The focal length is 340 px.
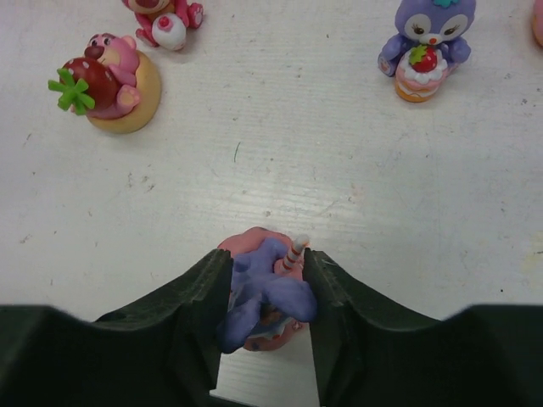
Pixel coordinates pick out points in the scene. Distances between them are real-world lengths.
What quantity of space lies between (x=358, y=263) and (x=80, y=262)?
0.179 m

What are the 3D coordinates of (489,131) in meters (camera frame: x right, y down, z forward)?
(0.125, -0.041, 0.188)

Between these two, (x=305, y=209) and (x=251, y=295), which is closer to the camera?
(x=251, y=295)

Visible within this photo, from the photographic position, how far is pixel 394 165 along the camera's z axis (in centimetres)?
19.4

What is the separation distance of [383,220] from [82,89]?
185mm

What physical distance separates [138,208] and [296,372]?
5.55 inches

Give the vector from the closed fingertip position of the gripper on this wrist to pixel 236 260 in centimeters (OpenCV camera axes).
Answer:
(-1.3, 0.9, 0.8)

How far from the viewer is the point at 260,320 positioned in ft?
0.458

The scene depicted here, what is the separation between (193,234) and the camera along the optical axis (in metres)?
0.209

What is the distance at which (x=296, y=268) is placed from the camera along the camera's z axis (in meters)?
0.160

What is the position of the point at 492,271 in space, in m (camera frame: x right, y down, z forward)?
(0.116, 0.036, 0.172)

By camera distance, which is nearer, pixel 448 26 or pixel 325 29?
pixel 448 26

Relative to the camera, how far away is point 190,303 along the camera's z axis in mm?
84

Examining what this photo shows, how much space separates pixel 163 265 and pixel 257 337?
85 millimetres

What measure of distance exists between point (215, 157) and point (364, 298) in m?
0.153

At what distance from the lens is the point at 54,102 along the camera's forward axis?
0.836ft

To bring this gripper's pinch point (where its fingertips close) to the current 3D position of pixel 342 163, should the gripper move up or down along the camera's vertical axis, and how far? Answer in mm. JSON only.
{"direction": "up", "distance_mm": 42}

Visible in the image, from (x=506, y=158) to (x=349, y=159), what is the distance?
0.279 feet

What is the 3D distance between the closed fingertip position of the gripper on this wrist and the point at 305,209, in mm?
57

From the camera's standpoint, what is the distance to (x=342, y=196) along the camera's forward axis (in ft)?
0.645

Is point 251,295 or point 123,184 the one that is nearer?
point 251,295

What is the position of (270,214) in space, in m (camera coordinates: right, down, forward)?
(0.000, 0.008, 0.203)

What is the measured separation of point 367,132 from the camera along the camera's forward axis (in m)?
0.202

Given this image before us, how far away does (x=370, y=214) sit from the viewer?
0.627 feet

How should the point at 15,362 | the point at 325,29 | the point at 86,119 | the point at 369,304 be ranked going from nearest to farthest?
1. the point at 15,362
2. the point at 369,304
3. the point at 325,29
4. the point at 86,119

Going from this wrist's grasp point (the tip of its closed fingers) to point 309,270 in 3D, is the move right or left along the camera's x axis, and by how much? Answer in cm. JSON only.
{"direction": "right", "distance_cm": 1.8}

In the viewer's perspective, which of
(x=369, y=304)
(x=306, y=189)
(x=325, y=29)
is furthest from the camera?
(x=325, y=29)
